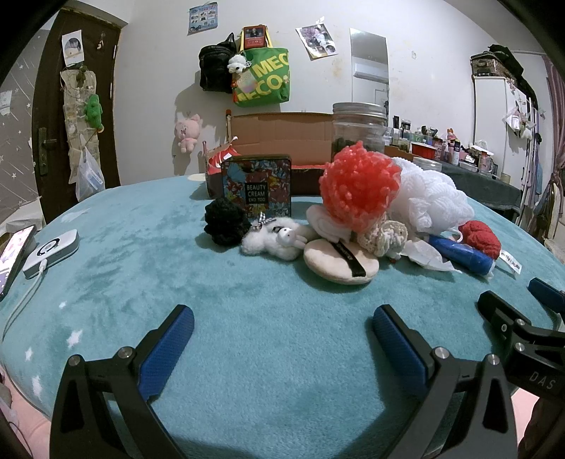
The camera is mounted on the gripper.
### Depth reading at the black pom-pom at (226,226)?
A) 17 cm B) 61 cm C) 9 cm D) 32 cm
A

### Is the spot at (385,277) out past 30 cm from the camera?
A) No B) Yes
A

### At what distance from the camera does the black backpack at (213,70) appear?
A) 185 cm B) 42 cm C) 88 cm D) 20 cm
C

### Compare the depth of the spot at (228,102) and the green tote bag at (262,79). Which is farther?
A) the spot at (228,102) B) the green tote bag at (262,79)
A

### Check which of the spot at (409,168) and the spot at (267,364) is farther from the camera.
A) the spot at (267,364) B) the spot at (409,168)
B

### Q: distance between the black pom-pom at (226,226) and the green tote bag at (262,79)?
A) 57 cm B) 118 cm
B

